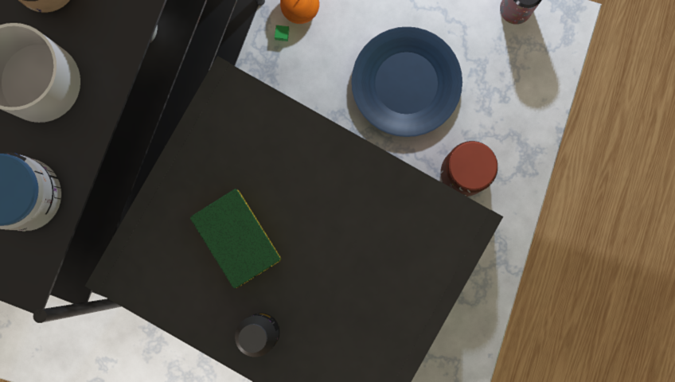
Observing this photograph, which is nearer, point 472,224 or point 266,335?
point 266,335

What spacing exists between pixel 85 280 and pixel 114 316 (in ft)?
1.439

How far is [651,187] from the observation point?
262.7 centimetres

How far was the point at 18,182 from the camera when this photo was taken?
46.17 inches

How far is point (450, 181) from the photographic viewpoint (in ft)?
5.890

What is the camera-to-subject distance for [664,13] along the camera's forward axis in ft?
8.694

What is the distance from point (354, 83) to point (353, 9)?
125mm

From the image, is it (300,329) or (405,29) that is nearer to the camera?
(300,329)

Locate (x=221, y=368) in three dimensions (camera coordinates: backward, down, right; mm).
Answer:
(-1897, 285, -186)

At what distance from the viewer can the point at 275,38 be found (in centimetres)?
191.3

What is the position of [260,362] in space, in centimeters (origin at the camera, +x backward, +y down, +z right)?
(-138.0, 20.1, -9.0)

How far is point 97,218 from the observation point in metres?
1.481

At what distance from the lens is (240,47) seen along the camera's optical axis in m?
1.919

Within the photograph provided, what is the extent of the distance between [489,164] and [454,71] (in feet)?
0.665

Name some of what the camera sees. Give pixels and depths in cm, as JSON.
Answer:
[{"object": "plate", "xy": [407, 81], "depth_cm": 191.7}, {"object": "jar", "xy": [470, 168], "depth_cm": 177.7}]

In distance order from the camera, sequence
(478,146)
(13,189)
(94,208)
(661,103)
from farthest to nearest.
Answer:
(661,103), (478,146), (94,208), (13,189)

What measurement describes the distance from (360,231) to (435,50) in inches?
23.81

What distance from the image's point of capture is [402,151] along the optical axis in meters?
1.914
